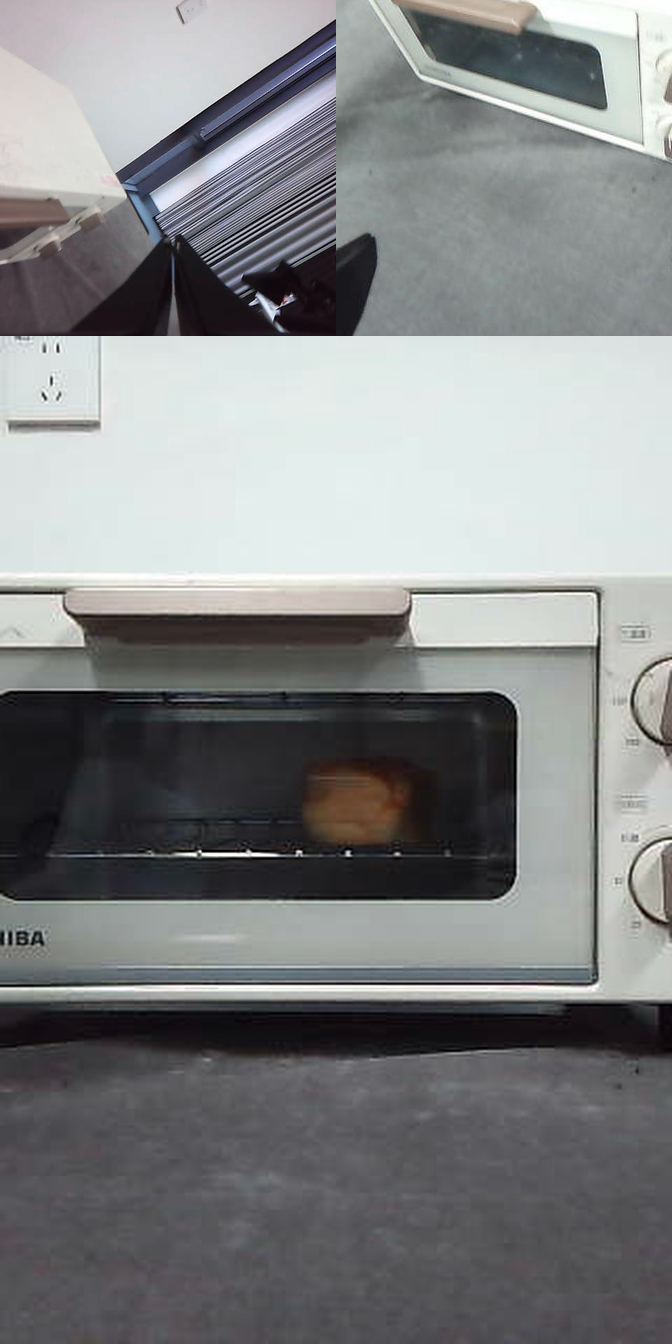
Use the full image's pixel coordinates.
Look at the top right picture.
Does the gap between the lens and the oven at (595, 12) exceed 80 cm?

no

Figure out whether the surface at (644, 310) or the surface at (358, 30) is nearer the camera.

surface at (644, 310)

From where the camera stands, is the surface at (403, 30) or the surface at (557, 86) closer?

surface at (557, 86)

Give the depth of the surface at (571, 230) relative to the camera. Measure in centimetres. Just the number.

43.8

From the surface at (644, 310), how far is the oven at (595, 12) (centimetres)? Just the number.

24.8

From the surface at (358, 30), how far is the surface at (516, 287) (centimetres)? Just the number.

49.6

